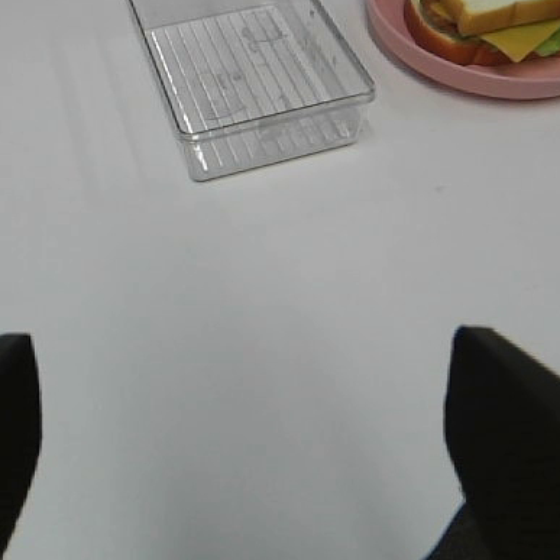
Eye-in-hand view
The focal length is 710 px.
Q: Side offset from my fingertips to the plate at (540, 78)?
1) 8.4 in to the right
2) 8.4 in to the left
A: 1
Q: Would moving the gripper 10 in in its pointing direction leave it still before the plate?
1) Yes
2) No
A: 1
